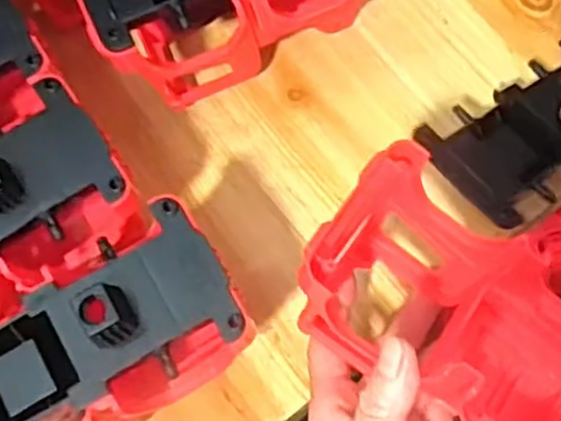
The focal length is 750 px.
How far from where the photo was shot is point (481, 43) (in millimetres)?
469

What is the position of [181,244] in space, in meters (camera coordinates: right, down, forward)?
(-0.044, 0.017, 0.356)

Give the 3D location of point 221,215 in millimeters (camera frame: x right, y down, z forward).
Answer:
(-33, 4, 456)

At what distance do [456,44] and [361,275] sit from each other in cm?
16.1

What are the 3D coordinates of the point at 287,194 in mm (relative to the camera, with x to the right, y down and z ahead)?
(6, -9, 454)

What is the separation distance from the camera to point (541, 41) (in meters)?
0.462

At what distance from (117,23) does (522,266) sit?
0.237m

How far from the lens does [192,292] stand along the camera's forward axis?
0.348 meters

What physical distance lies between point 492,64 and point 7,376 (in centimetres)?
32.5

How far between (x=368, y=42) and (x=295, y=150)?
8.6 cm

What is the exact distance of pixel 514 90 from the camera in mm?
421

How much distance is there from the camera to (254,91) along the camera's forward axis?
1.589 ft

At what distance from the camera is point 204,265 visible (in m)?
0.351

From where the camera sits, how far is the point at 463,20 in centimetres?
47.6

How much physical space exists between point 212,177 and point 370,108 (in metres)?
0.104

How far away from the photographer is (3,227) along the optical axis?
0.378 m

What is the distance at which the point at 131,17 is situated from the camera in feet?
1.350
